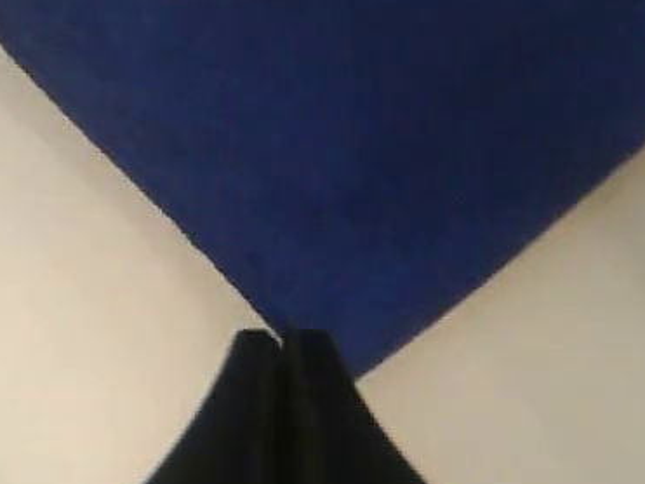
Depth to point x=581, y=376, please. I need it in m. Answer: I'd say 0.256 meters.
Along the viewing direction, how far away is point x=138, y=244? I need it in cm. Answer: The camera is 23.7 centimeters from point x=138, y=244.
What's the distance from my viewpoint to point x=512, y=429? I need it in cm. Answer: That's 25.6 centimeters.
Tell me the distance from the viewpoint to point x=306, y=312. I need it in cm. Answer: The depth is 24.0 centimeters.
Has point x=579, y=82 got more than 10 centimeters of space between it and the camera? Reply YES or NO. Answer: YES
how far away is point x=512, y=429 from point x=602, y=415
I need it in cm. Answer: roughly 2.6 centimeters
